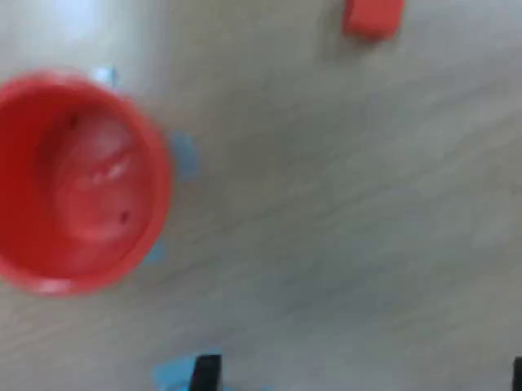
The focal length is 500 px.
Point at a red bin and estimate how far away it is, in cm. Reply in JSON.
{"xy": [77, 204], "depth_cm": 29.1}
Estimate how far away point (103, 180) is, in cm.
29.0
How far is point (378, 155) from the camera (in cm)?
29.9
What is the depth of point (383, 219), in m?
0.31
